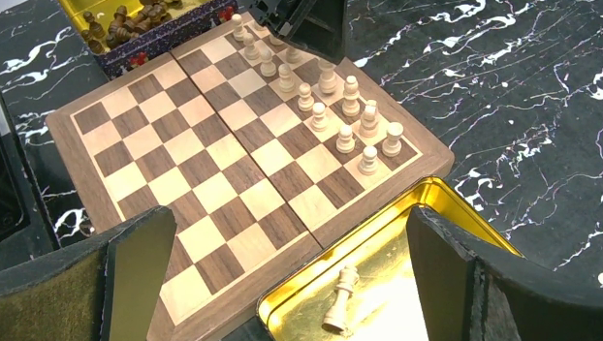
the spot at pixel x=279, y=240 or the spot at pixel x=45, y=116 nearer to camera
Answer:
spot at pixel x=279, y=240
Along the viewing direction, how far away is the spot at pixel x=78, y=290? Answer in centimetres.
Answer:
8.9
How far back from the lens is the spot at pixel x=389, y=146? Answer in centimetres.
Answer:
36.1
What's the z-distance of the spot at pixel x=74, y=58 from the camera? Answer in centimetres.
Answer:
50.9
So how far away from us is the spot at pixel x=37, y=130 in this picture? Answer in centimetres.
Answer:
45.4
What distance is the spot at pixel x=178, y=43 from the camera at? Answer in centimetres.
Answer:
46.6
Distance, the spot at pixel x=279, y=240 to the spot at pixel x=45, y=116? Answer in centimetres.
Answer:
31.5
